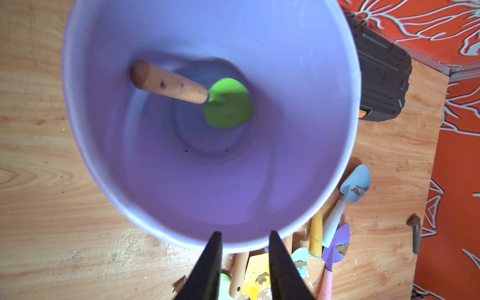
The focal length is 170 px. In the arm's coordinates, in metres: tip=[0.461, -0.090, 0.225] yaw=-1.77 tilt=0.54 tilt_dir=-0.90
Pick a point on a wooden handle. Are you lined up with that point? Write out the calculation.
Wooden handle: at (184, 92)
Spot straight below the gripper: (199, 170)
Error right in the picture ≈ -0.026 m
Error up in the picture ≈ 0.093 m
Picture right, in the arm's axes = (cos(yaw), sin(yaw)) = (cos(-1.77), sin(-1.77)) = (-0.198, -0.980)
Picture up, in the arm's axes = (-sin(yaw), cos(yaw)) = (0.980, -0.198)
Move = error right · picture right + error up · picture up = -0.026 · (-0.198, -0.980) + 0.093 · (0.980, -0.198) = (0.096, 0.007) m
Goal = tip + move = (0.461, -0.090) + (0.096, 0.007) = (0.557, -0.083) m
Distance to move = √(0.096² + 0.007²) = 0.096 m
Lined up (within 0.02 m)? 0.096 ≥ 0.02, so no
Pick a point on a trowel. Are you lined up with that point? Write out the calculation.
Trowel: at (354, 188)
Spot straight below the gripper: (199, 170)
Error right in the picture ≈ 0.367 m
Error up in the picture ≈ -0.069 m
Picture right, in the arm's axes = (cos(yaw), sin(yaw)) = (cos(-1.77), sin(-1.77)) = (-0.198, -0.980)
Picture up, in the arm's axes = (-sin(yaw), cos(yaw)) = (0.980, -0.198)
Move = error right · picture right + error up · picture up = 0.367 · (-0.198, -0.980) + (-0.069) · (0.980, -0.198) = (-0.140, -0.346) m
Goal = tip + move = (0.461, -0.090) + (-0.140, -0.346) = (0.321, -0.436) m
Distance to move = √((-0.140)² + (-0.346)²) = 0.373 m
Lined up (within 0.02 m)? 0.373 ≥ 0.02, so no
